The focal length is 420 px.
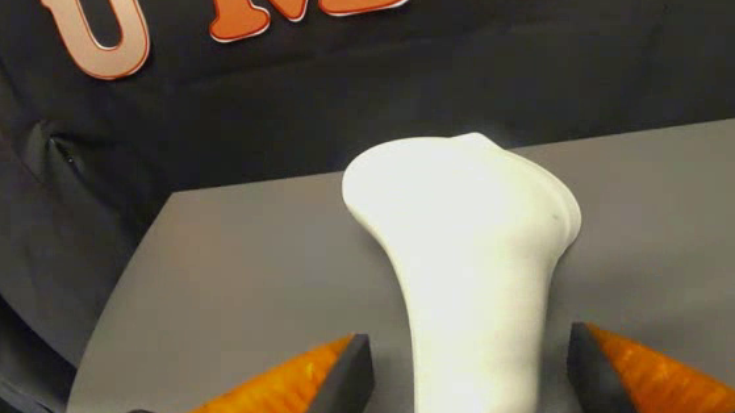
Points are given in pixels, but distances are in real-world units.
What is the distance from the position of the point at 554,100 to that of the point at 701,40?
1.359ft

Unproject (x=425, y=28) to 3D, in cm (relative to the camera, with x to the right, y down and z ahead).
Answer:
(10.0, -39.3, 74.8)

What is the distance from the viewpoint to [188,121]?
898mm

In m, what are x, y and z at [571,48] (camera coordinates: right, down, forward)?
(0.411, -0.373, 0.741)

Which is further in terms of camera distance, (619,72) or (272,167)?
(272,167)

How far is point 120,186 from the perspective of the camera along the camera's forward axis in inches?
40.53

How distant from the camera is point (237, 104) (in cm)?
87.0

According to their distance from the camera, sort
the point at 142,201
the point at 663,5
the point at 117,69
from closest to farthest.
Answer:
the point at 663,5
the point at 117,69
the point at 142,201

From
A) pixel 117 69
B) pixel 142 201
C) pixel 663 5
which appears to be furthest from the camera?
pixel 142 201

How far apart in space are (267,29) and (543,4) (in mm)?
556

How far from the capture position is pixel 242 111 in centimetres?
87.9

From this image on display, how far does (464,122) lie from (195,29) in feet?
2.068

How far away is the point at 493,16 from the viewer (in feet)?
2.357

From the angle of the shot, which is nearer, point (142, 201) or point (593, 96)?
point (593, 96)

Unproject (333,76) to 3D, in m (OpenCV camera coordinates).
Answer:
(-0.078, -0.297, 0.826)

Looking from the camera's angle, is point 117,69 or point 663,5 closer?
point 663,5

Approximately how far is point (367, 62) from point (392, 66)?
0.170 feet

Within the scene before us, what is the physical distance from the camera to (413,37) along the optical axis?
76.3 centimetres

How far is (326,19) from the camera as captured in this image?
0.744m

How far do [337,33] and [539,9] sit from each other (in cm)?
40.8

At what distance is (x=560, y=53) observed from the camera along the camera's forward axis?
2.466ft

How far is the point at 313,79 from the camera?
0.832 metres

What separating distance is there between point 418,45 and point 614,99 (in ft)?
1.529
